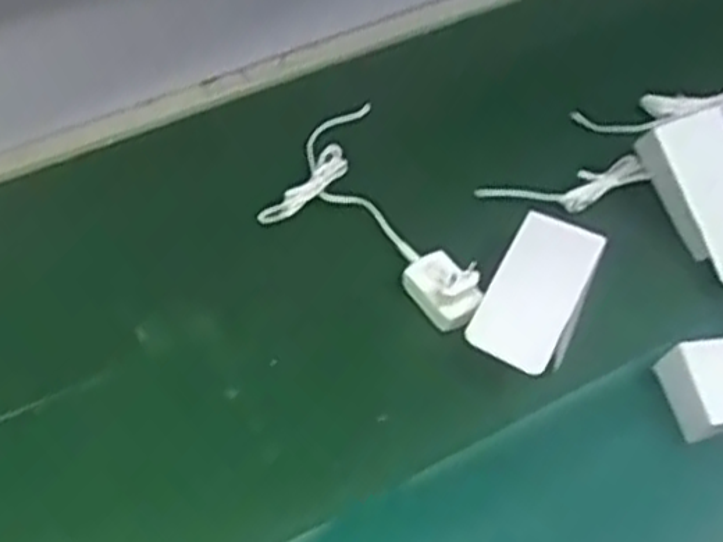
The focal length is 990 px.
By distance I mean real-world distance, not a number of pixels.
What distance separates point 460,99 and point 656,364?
349 millimetres

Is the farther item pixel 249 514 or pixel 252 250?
pixel 252 250

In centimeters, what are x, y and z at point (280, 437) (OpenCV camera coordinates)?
(-6.1, 12.5, 74.2)

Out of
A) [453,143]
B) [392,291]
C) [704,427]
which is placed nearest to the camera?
[704,427]

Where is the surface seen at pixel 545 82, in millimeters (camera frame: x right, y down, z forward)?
(168, -172, 909)

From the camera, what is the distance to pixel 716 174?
34.16 inches

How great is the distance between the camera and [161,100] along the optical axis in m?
0.93

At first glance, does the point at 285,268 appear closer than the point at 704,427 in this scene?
No

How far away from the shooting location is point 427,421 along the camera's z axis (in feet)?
2.41

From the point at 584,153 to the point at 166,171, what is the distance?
37.6cm

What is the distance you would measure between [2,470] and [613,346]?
0.51 meters

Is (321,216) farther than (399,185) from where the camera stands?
No

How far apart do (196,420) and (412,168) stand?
0.41m

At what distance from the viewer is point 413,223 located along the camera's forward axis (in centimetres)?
106.7

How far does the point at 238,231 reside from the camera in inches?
32.58

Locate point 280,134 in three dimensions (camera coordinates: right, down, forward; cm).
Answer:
(-7.0, -11.8, 84.7)

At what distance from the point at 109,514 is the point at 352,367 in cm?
21.4

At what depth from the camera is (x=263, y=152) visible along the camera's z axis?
842mm

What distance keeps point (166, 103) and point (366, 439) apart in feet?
1.29

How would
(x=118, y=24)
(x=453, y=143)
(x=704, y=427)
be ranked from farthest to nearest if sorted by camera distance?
(x=453, y=143), (x=118, y=24), (x=704, y=427)

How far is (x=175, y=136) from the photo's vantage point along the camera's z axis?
84.7cm

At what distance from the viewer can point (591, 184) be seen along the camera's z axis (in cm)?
86.0

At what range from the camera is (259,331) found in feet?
2.56
